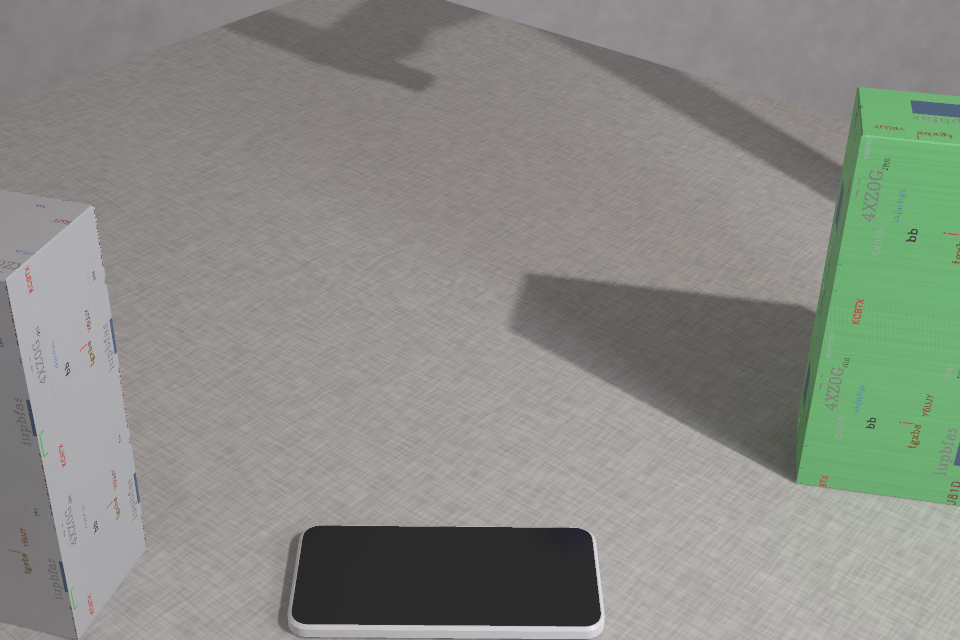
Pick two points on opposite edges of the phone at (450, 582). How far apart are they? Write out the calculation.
Actual span ~ 15.2 cm
Edges: (293, 581), (600, 583)
Span in the image = sqrt((600 - 293)**2 + (583 - 581)**2) = 307 px
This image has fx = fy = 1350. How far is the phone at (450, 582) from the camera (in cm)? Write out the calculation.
Distance = focal length * actual span / span in the image = 1350 * 15.2 / 307 = 66.8 cm
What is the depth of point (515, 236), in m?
0.983
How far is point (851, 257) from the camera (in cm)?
67.2
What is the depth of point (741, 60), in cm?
304.2
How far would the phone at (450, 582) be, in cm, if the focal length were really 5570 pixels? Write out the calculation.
Distance = focal length * actual span / span in the image = 5570 * 15.2 / 307 = 275.8 cm
